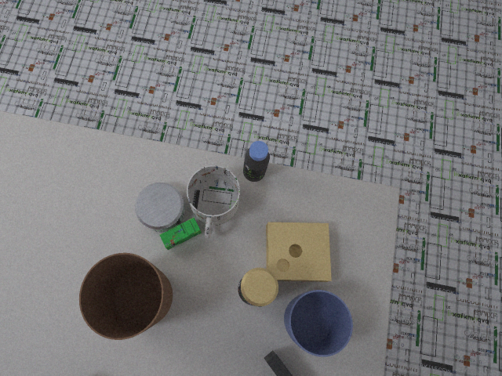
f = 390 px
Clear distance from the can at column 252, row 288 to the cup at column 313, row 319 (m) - 0.031 m
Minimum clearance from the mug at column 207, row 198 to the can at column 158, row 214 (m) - 0.011 m
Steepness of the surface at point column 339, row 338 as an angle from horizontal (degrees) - 87 degrees
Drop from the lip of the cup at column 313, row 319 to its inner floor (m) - 0.090 m
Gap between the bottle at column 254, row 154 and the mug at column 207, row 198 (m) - 0.030 m
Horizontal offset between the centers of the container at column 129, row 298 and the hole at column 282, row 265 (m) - 0.241 m
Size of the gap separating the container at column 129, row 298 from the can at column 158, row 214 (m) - 0.060 m
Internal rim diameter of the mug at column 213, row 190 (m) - 0.084 m
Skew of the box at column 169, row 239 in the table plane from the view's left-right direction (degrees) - 28 degrees
